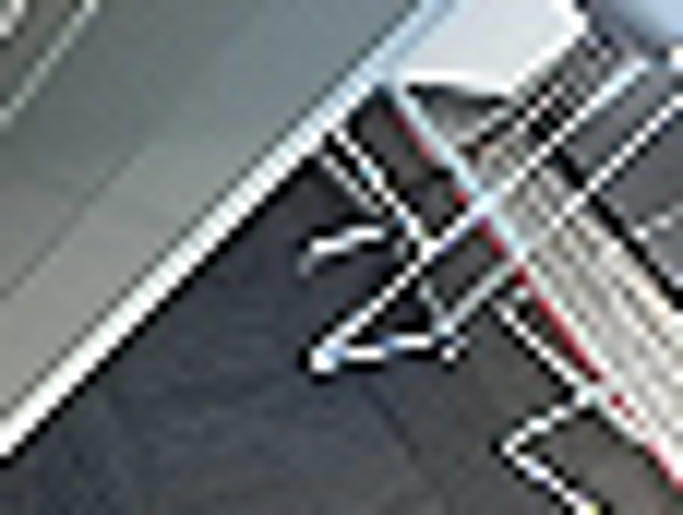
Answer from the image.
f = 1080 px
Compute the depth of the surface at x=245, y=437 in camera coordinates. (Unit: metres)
1.73

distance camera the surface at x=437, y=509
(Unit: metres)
2.01

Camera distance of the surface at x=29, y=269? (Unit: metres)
0.70

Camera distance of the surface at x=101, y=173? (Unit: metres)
0.69

